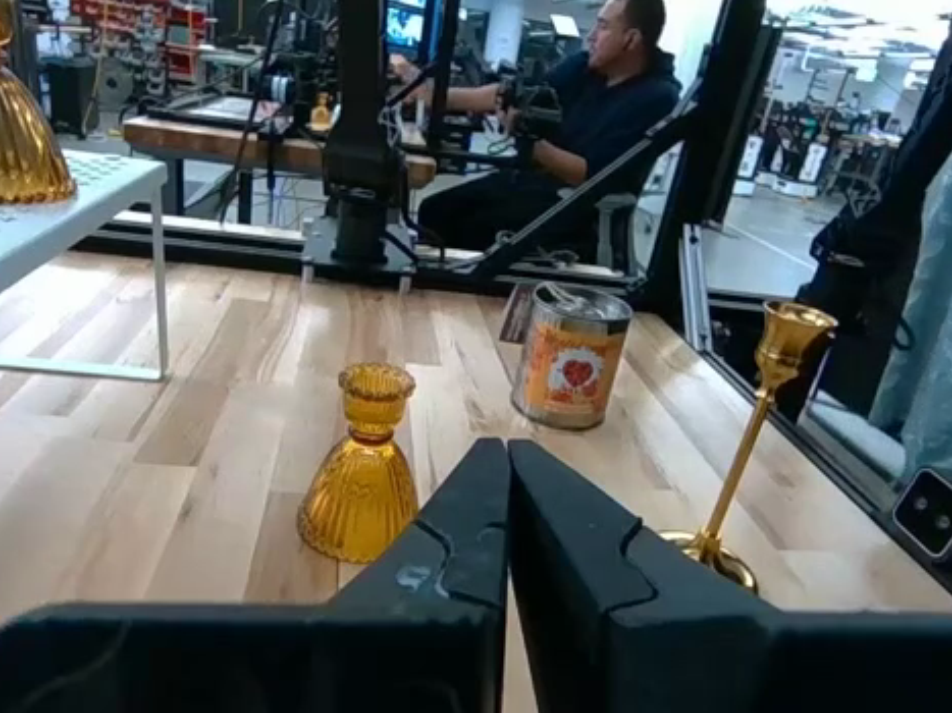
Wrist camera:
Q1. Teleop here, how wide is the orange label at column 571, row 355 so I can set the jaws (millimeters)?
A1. ~62mm

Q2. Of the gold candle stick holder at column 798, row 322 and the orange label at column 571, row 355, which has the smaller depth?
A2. the gold candle stick holder

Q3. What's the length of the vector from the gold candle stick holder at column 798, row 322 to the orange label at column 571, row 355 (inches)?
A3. ~7.9in

